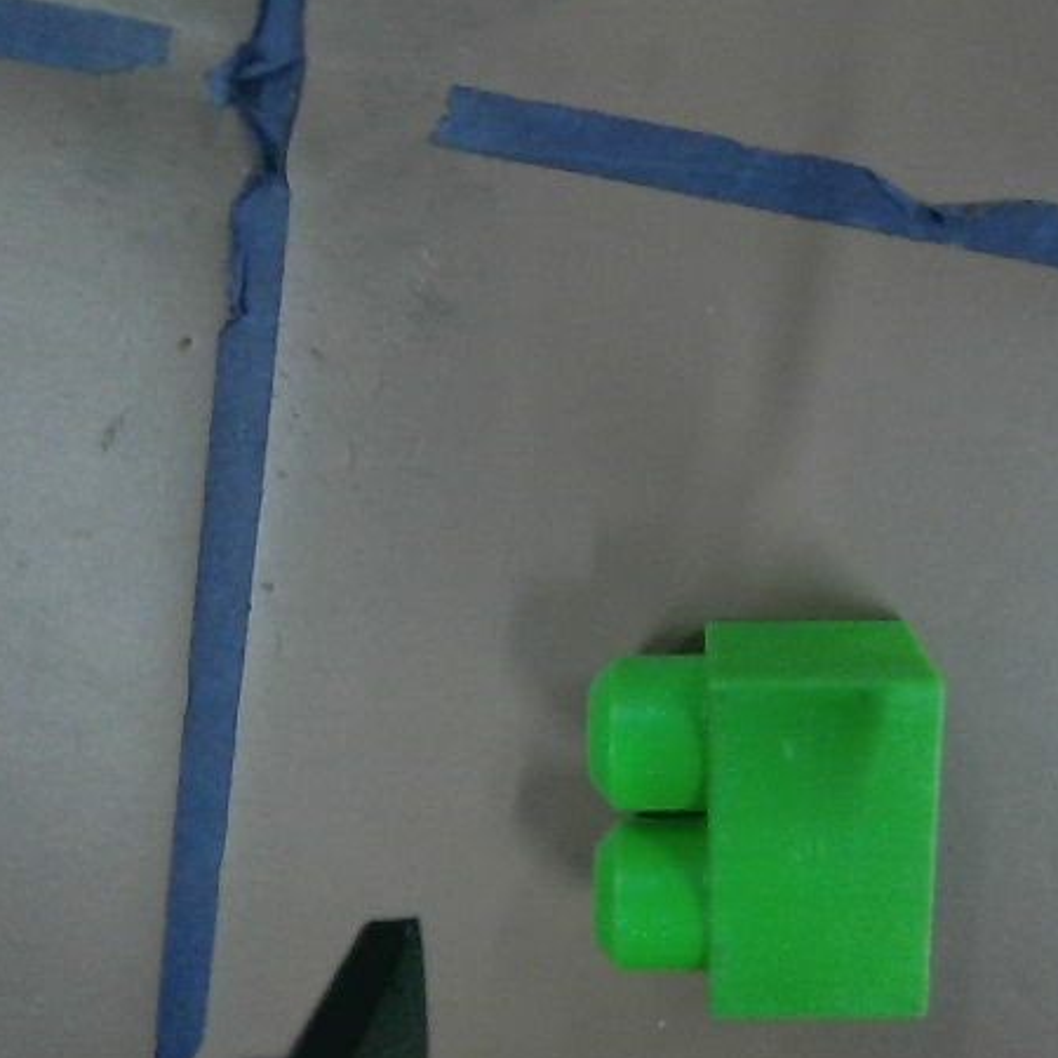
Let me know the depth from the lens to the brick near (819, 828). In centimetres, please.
17.8 centimetres
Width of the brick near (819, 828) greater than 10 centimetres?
No
